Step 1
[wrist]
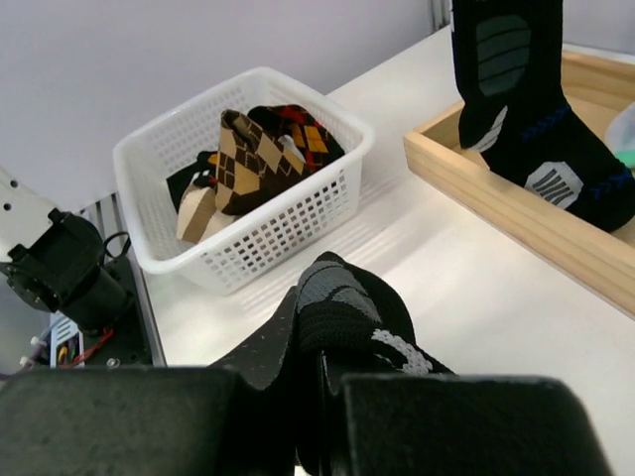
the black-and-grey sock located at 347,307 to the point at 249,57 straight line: 67.6 cm
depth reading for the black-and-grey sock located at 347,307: 11.8 cm
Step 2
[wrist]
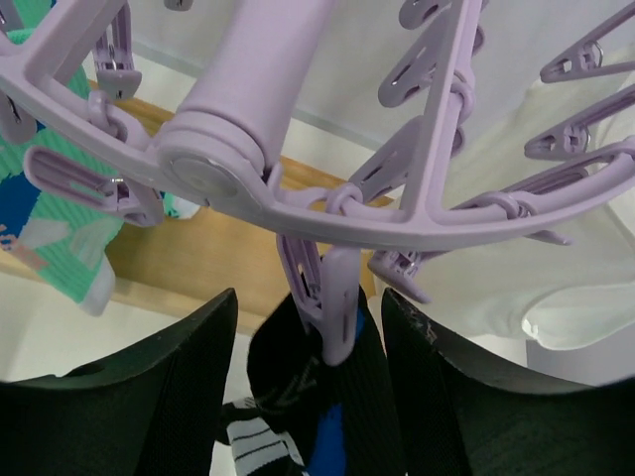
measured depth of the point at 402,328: 11.1 cm
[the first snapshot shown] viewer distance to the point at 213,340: 40.5 cm
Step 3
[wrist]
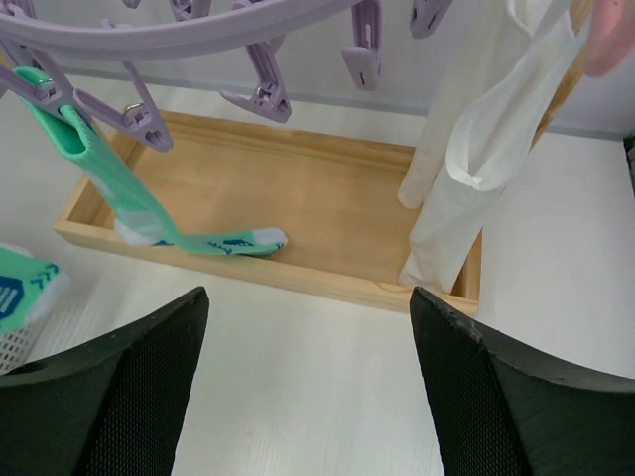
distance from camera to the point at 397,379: 46.9 cm
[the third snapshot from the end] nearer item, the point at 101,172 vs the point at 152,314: the point at 152,314
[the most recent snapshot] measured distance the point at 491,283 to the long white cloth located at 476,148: 33.6 cm
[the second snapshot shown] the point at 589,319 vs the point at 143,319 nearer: the point at 589,319
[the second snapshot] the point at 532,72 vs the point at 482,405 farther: the point at 532,72
